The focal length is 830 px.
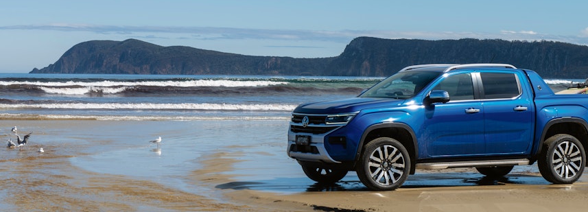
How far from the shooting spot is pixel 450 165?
10.9 meters

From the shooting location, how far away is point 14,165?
1314cm

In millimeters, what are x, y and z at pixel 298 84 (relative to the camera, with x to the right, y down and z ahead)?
(404, -1899, 71947)

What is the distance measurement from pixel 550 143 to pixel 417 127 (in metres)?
2.06

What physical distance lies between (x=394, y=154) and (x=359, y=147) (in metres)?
0.48

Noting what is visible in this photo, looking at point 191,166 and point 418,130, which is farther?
point 191,166

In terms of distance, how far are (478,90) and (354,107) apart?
1782 millimetres

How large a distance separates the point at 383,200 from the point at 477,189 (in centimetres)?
170

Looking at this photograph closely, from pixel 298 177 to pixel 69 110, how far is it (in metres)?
24.6

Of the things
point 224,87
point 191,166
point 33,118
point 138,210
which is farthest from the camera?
point 224,87

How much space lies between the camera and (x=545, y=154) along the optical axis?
11351 millimetres

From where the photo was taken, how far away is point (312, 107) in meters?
10.8

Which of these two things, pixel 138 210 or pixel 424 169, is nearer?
pixel 138 210

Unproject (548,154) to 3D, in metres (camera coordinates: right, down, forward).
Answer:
(3.41, 0.66, 11.31)

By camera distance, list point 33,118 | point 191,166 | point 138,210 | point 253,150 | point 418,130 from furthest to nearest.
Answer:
point 33,118, point 253,150, point 191,166, point 418,130, point 138,210

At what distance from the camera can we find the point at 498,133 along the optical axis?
11.0 m

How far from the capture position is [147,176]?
11795mm

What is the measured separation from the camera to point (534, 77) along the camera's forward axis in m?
11.5

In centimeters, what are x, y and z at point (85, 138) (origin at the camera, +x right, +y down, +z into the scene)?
(-486, 75, 1906)

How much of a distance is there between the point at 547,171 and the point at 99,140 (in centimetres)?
1039

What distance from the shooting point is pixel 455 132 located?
35.5 feet

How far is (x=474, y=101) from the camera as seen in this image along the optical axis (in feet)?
35.9

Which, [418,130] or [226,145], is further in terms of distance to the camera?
[226,145]
